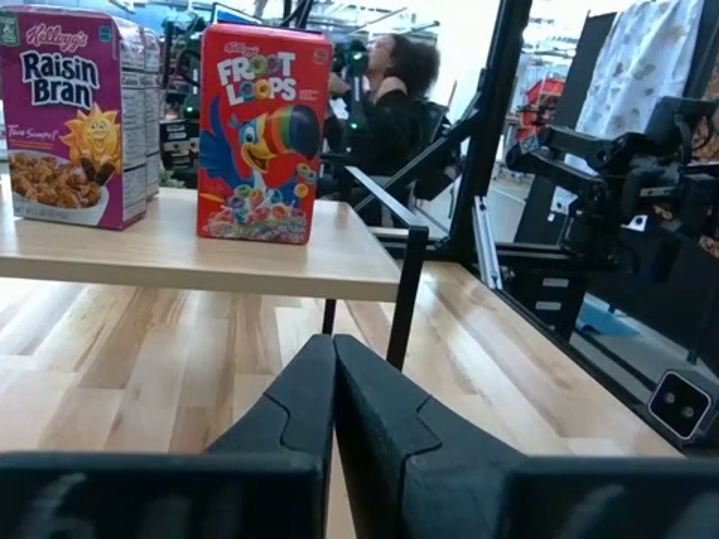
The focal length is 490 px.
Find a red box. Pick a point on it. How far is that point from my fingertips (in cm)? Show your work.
Where the fingertips would meet: pixel (337, 358), depth ≈ 11.0 cm
Red box: pixel (264, 62), depth ≈ 27.2 cm
Ahead = object depth - fingertip depth = 27.2 - 11.0 = 16.2 cm
Right of the fingertips ≈ -2.6 cm
Down from the fingertips ≈ -13.8 cm
Straight-line distance = √(ahead² + right² + down²) = √(16.2² + (-2.6)² + (-13.8)²) = 21.4 cm
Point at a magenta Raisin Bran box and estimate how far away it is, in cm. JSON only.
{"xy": [77, 177], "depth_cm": 28.8}
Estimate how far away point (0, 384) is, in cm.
39.3
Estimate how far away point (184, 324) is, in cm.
52.1
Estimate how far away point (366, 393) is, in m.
0.08
